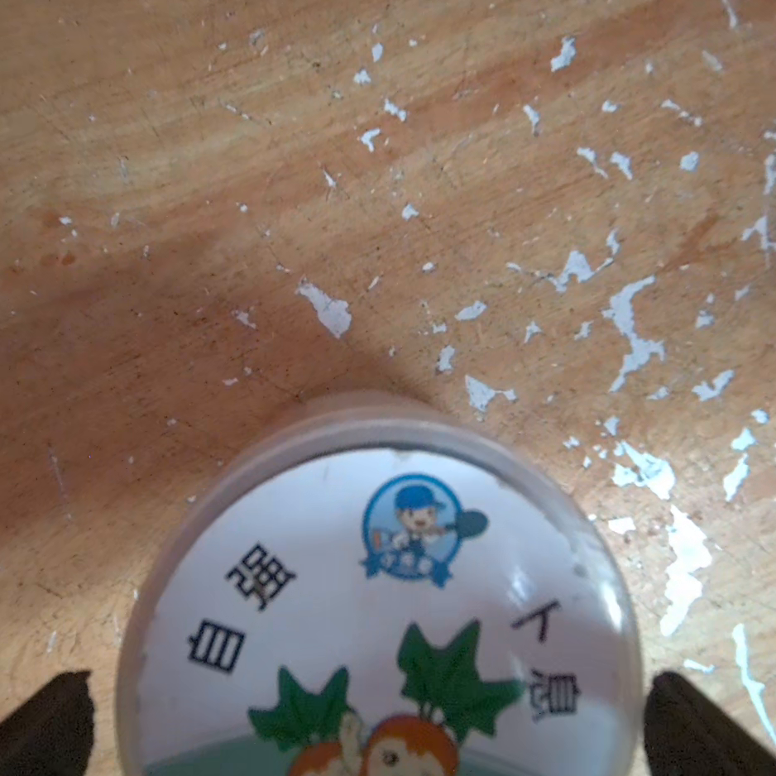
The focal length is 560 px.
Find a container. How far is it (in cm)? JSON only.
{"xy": [382, 690], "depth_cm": 8.6}
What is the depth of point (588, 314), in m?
0.172
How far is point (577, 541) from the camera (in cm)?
8.8
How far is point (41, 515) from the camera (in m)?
0.165
